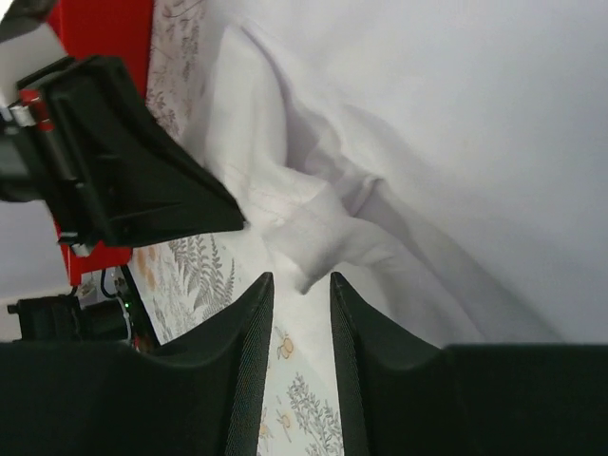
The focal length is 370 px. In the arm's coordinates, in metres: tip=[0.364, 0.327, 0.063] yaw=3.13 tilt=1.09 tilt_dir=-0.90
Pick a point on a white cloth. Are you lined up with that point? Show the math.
White cloth: at (416, 142)
Going straight down, the gripper lands at: (301, 280)
Error right in the image: about 0.024 m
Error up in the image: about 0.055 m
Image right, in the arm's axes = (cos(yaw), sin(yaw)) = (cos(3.13), sin(3.13)) = (-1.000, 0.012)
Image up, in the arm's axes = (-sin(yaw), cos(yaw)) = (-0.012, -1.000)
Move = error right * image right + error up * image up = 0.024 * (-1.000, 0.012) + 0.055 * (-0.012, -1.000) = (-0.025, -0.055) m
Goal = tip + move = (0.364, 0.327) + (-0.025, -0.055) = (0.339, 0.272) m
Length of the move = sqrt((-0.025)^2 + (-0.055)^2) = 0.060 m
Lined up (within 0.02 m)? 0.060 >= 0.02, so no
